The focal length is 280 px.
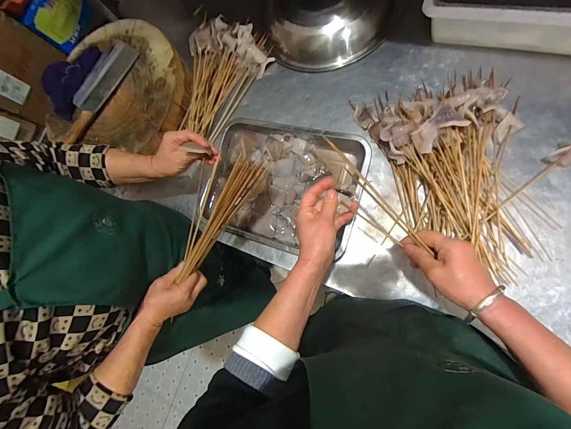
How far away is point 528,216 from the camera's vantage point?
19.14 inches

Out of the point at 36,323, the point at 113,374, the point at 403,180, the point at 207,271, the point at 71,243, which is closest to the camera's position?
the point at 36,323

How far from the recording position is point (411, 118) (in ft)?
1.683

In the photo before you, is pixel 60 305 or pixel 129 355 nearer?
pixel 60 305

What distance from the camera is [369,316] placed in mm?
427

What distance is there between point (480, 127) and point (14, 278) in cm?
72.8

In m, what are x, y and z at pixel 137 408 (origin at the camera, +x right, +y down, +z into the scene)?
(-0.765, 1.005, 1.434)

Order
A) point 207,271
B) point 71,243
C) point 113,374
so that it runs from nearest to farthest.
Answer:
point 71,243 < point 113,374 < point 207,271

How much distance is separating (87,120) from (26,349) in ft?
1.836

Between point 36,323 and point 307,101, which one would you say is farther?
point 307,101

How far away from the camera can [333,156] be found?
584 millimetres

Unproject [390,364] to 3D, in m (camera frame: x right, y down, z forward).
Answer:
(0.099, 0.142, 0.261)

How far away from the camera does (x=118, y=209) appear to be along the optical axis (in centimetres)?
48.9

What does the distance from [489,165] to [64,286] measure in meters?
0.690

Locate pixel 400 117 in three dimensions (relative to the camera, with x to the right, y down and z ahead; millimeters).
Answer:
(216, -182, 520)

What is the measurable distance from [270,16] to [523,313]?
0.749 metres

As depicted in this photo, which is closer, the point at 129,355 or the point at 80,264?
the point at 80,264

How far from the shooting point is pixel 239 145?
0.654m

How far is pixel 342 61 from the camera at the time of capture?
77.0 cm

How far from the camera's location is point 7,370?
0.320 meters

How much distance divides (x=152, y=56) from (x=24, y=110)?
72.8 centimetres

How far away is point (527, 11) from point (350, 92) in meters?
0.305

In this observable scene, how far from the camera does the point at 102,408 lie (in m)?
0.421
